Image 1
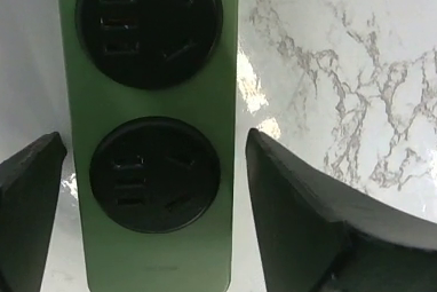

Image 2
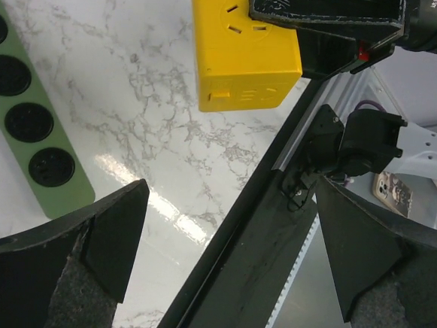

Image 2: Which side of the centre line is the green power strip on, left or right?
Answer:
Left.
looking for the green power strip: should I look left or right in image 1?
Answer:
Left.
